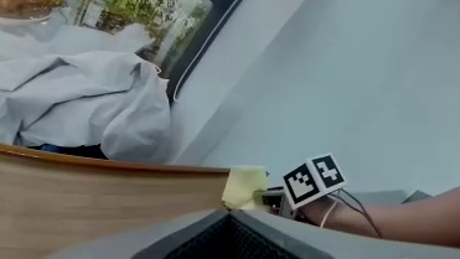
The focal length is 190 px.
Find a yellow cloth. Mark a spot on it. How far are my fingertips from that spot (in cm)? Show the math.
Where the fingertips would meet: at (236, 205), depth ≈ 11.0 cm
Yellow cloth: at (247, 181), depth ≈ 41.3 cm
Forward = object depth − fingertip depth = 41.3 − 11.0 = 30.3 cm
Right of the fingertips ≈ 4.5 cm
Down from the fingertips ≈ 8.8 cm
Total distance = √(forward² + right² + down²) = √(30.3² + 4.5² + 8.8²) = 31.9 cm
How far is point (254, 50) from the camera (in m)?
0.49
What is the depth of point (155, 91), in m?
0.52
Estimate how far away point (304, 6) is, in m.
0.43
